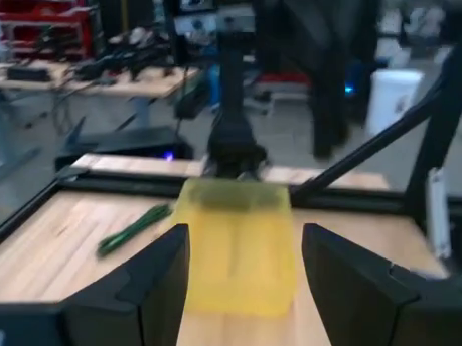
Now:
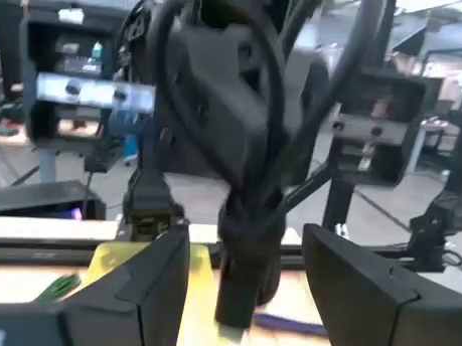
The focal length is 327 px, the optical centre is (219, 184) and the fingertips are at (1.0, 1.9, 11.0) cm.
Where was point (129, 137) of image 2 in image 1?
[214, 77]
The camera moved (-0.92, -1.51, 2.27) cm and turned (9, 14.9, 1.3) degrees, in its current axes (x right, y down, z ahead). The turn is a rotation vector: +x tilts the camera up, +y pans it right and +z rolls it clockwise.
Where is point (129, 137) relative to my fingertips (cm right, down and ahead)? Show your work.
Match in image 1: (214, 77)
Lens distortion: small
Corrected for the turn = (214, 77) rotated by (-9, -14.9, -1.3) degrees = (126, 130)
Parallax in y = 130 − 137 = -7 px, too small to triangulate
Estimated depth ≈ 15.4 cm
Right of the camera = (x − centre x) × depth ÷ focal length = (129 − 219) × 15.4 ÷ 327 = -4.2 cm
Down from the camera = (y − centre y) × depth ÷ focal length = (137 − 184) × 15.4 ÷ 327 = -2.2 cm
Offset = (right, down, depth) − fingertips = (-4.2, -2.2, 15.4) − (1.0, 1.9, 11.0) = (-5.2, -4.1, 4.4) cm
Between the fingers? no
